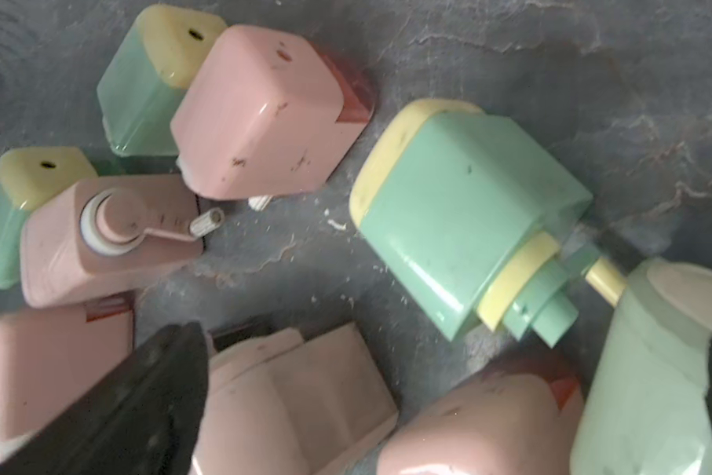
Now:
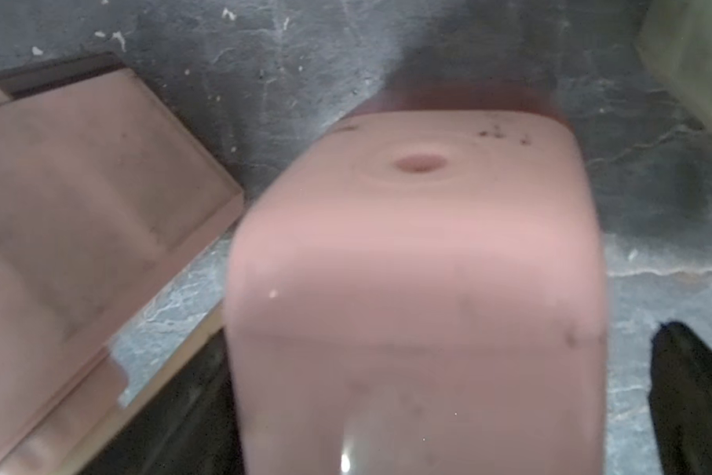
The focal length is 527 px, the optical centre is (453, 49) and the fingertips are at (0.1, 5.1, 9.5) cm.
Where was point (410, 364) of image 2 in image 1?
out of view
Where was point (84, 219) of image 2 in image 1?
[323, 413]
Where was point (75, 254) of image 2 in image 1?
[317, 432]
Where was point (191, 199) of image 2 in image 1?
[370, 411]
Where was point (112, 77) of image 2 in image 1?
[345, 328]
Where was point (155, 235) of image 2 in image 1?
[350, 429]
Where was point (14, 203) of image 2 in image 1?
[299, 399]
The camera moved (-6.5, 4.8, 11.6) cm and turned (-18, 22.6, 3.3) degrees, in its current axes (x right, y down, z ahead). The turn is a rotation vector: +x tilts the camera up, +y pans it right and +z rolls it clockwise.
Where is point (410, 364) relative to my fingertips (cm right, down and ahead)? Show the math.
In image 1: out of view, so can't triangulate
Depth ≈ 6.6 cm
Right of the camera ≈ -0.5 cm
Down from the camera ≈ 3.7 cm
From the fingertips = (right, down, depth) - fingertips = (-0.5, 3.7, 6.6) - (0.1, 5.1, 9.5) = (-0.6, -1.4, -2.9) cm
Between the fingers? no
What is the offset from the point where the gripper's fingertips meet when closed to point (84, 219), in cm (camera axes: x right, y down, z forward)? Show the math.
In image 1: (323, 413)
Lens distortion: small, but non-square pixels can throw off triangulation
Depth ≈ 10.7 cm
Right of the camera ≈ -7.5 cm
Down from the camera ≈ 3.2 cm
From the fingertips = (right, down, depth) - fingertips = (-7.5, 3.2, 10.7) - (0.1, 5.1, 9.5) = (-7.6, -1.9, 1.2) cm
Between the fingers? no
